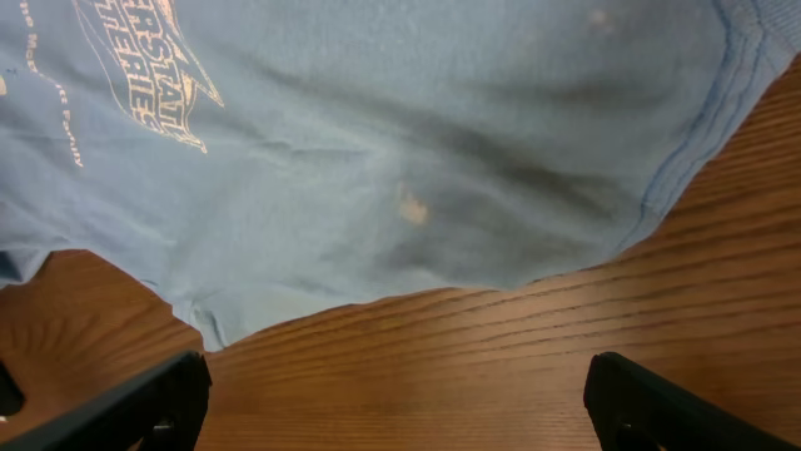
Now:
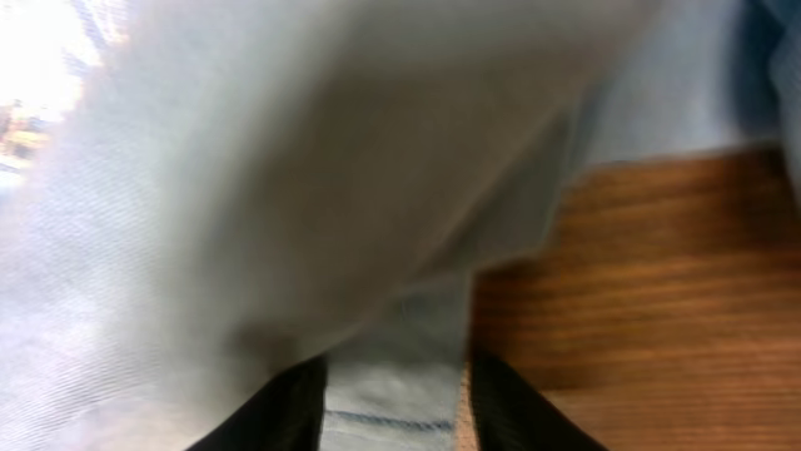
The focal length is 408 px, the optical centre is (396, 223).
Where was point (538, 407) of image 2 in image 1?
on the gripper
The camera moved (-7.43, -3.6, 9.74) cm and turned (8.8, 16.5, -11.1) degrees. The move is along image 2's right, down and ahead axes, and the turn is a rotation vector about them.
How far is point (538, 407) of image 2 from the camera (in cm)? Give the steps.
Match in image 1: it moves with the camera, so can't triangulate
Depth by eye ≈ 6.5 cm
